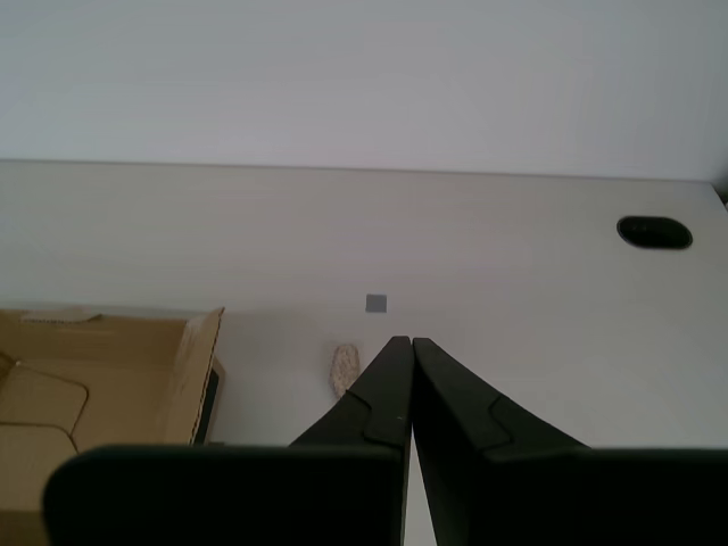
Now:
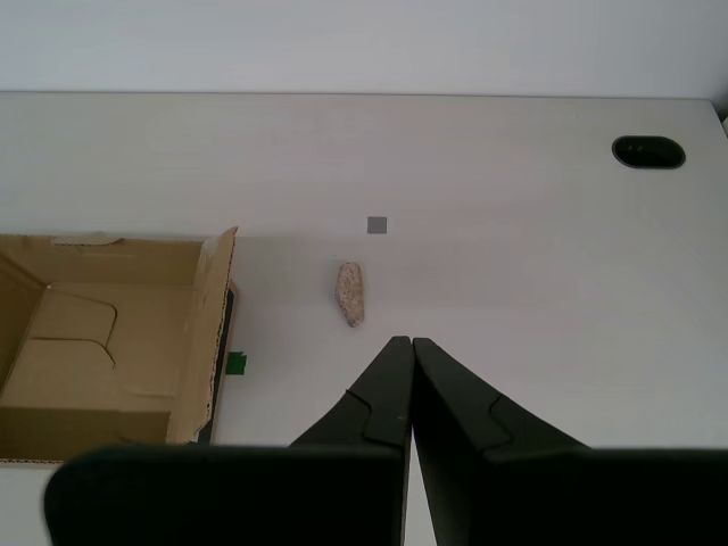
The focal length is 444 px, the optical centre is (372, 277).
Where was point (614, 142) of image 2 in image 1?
[619, 222]
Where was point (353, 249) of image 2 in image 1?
[348, 328]
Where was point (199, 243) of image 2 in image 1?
[183, 322]
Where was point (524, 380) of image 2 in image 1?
hidden
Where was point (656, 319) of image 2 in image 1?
[679, 413]
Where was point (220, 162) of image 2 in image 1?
[214, 232]
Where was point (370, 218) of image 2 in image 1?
[368, 296]
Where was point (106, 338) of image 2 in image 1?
[72, 424]
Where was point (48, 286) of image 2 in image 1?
[17, 362]
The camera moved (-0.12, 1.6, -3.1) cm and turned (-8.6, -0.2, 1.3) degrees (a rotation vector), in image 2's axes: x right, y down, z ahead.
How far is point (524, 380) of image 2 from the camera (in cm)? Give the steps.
Match in image 1: hidden, so can't triangulate
Depth by eye ≈ 47.2 cm
